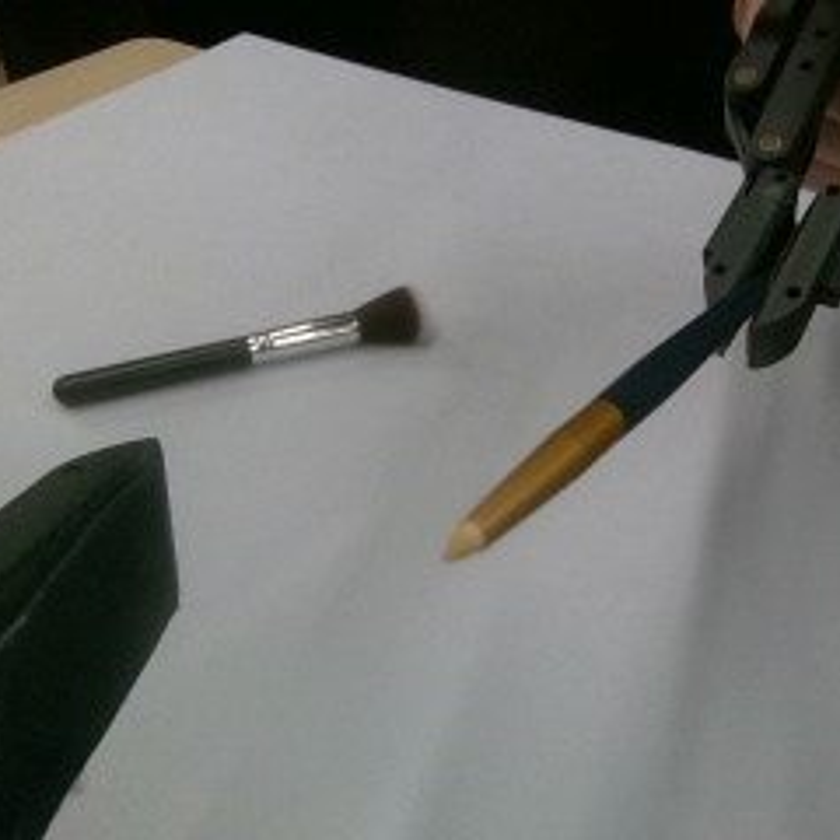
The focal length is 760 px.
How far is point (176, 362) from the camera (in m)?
0.294
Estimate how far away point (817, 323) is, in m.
0.366
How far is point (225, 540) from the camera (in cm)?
24.9
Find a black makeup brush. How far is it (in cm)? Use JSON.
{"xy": [239, 351], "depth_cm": 30.2}
